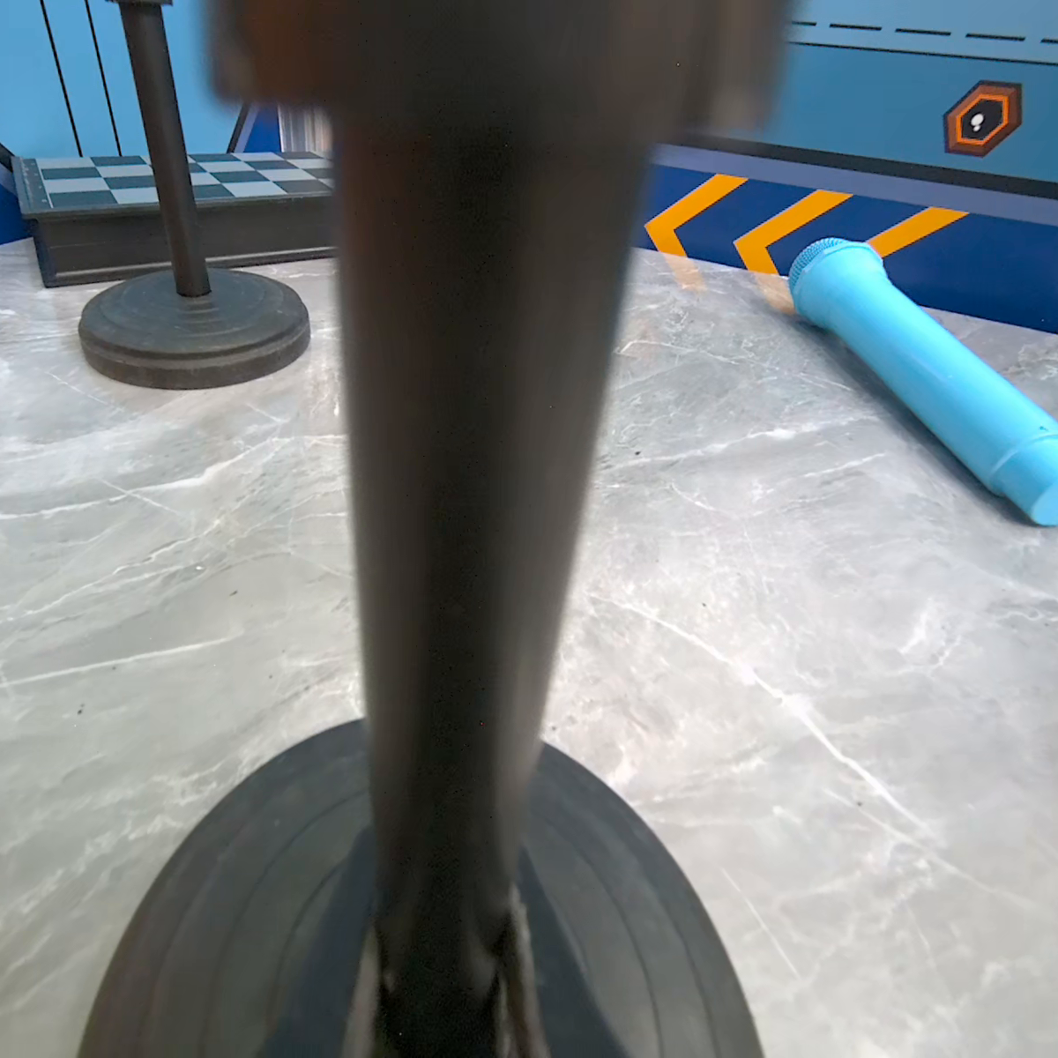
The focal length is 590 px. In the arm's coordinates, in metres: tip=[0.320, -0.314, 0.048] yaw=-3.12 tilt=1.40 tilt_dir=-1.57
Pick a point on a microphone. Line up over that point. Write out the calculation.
Microphone: at (942, 376)
Going straight down, the gripper lands at: (429, 952)
Gap right in the image ≈ 0.241 m
Gap up in the image ≈ 0.218 m
Image right, in the arm's axes = (cos(yaw), sin(yaw)) = (cos(-3.12), sin(-3.12)) = (-1.000, -0.022)
Image up, in the arm's axes = (-sin(yaw), cos(yaw)) = (0.022, -1.000)
Move = gap right * image right + gap up * image up = 0.241 * (-1.000, -0.022) + 0.218 * (0.022, -1.000) = (-0.236, -0.223) m
Target = tip + move = (0.320, -0.314) + (-0.236, -0.223) = (0.084, -0.537) m
Distance to move = sqrt((-0.236)^2 + (-0.223)^2) = 0.325 m
Lined up before the move (within 0.02 m)? 0.325 >= 0.02, so no
